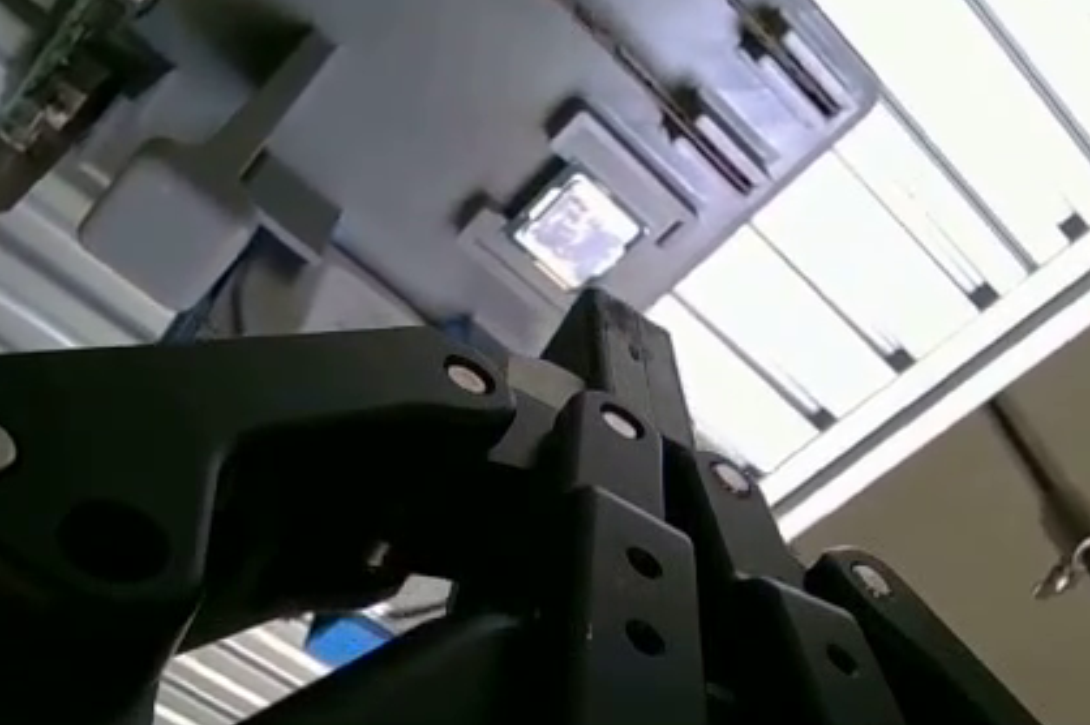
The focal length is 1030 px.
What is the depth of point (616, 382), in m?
0.135
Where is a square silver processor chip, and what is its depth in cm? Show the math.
Pixel: (574, 230)
Endpoints: (540, 194), (612, 266)
Size in pixels = sqrt((612 - 540)^2 + (266 - 194)^2) = 102 px
Real size: about 3.6 cm
Depth = focal length * real size / size in pixels = 1030 * 3.6 / 102 = 36.4 cm
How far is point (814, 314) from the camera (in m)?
0.396
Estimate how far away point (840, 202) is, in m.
0.371
